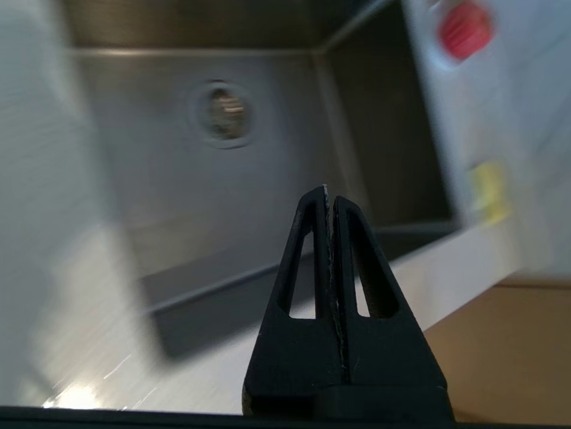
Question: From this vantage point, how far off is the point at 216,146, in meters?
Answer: 0.638m, roughly.

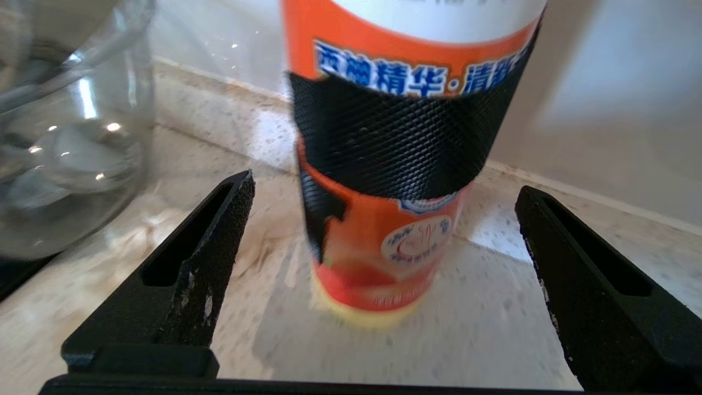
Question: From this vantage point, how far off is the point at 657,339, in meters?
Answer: 0.066m, roughly.

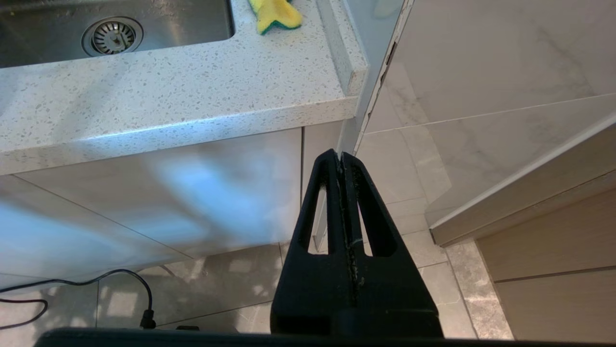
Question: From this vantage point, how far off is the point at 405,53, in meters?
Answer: 0.239m, roughly.

